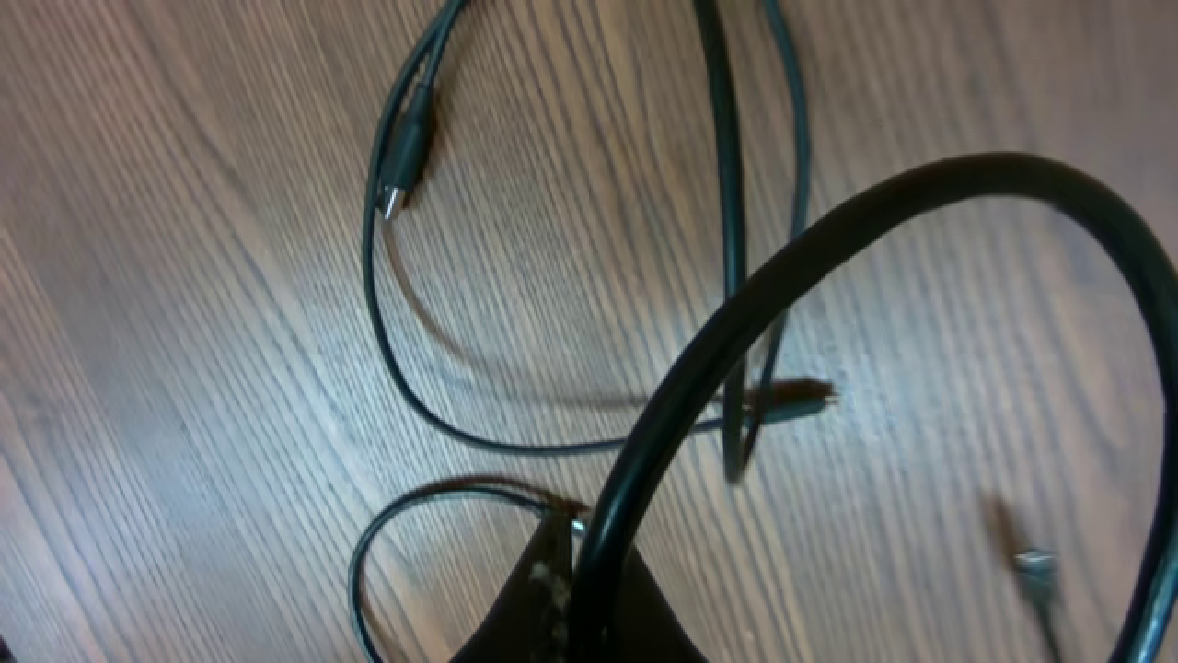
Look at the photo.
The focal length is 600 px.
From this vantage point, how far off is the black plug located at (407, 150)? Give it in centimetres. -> approximately 21.9 cm
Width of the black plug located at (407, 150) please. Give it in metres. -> approximately 0.016 m
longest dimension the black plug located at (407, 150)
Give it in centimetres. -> approximately 4.9 cm
